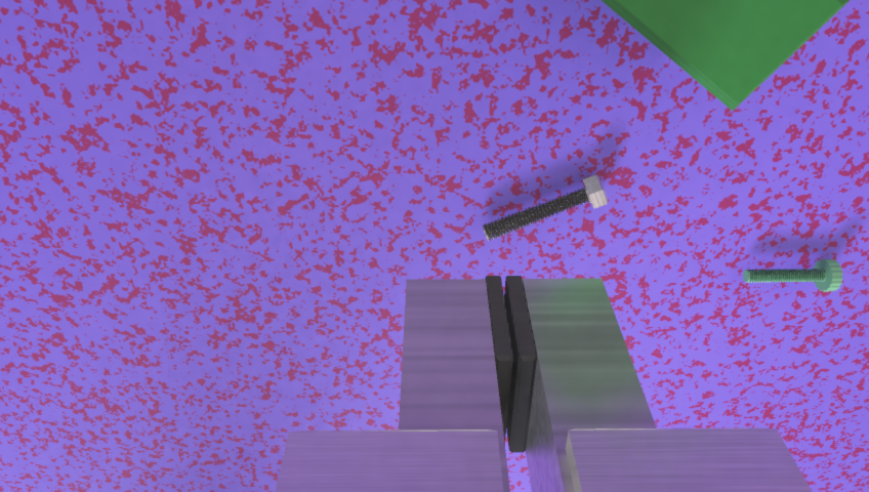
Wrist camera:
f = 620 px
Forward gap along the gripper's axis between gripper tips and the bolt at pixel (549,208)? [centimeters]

3.7 centimetres

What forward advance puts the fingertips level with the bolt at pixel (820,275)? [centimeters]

3.8 centimetres

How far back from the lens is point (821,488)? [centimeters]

19.5 centimetres

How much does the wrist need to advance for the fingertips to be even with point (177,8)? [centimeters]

4.0 centimetres

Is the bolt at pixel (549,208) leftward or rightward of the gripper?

right

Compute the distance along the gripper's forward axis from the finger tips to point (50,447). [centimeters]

4.2 centimetres

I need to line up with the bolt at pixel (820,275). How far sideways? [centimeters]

7.6 centimetres to the right

